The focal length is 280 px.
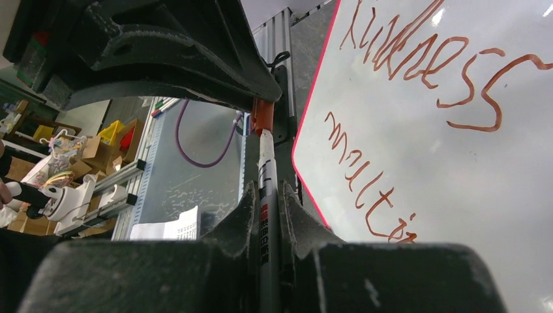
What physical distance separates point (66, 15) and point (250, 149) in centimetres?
47.0

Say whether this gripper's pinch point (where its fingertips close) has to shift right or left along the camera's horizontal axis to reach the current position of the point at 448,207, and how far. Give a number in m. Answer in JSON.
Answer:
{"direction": "right", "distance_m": 0.130}

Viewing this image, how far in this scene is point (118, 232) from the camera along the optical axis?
0.748 meters

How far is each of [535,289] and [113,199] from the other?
88.5 centimetres

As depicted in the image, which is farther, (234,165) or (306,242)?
(234,165)

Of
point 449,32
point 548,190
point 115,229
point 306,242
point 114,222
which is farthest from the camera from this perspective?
point 114,222

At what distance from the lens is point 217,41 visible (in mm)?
157

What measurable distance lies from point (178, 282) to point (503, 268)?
8.58 inches

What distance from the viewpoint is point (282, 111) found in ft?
1.802

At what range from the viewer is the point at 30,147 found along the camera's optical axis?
3.748m

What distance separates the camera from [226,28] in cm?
15.6

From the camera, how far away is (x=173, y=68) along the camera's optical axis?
0.492 ft

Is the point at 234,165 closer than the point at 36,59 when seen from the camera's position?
No

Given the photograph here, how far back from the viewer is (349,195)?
1.044 feet

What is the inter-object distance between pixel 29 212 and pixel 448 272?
114.0 cm

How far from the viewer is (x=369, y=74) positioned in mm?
275

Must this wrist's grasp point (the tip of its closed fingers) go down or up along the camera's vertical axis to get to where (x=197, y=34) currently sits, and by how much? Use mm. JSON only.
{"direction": "up", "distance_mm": 80}

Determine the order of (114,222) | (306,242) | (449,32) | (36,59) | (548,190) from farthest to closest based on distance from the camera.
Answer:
(114,222) > (449,32) > (548,190) > (36,59) > (306,242)

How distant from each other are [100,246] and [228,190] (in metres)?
0.525

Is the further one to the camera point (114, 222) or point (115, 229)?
point (114, 222)

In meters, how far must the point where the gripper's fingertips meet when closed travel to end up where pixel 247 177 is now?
0.387

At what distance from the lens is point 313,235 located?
79 mm

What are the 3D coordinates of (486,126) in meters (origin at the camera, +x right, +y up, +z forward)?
(0.135, 0.020, 0.179)

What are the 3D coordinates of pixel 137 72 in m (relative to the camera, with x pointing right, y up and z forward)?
(-0.067, 0.041, 0.135)

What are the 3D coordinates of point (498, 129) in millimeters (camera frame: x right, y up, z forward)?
(138, 17, 172)

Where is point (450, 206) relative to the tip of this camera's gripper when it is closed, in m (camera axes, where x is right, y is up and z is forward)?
(0.131, -0.019, 0.056)
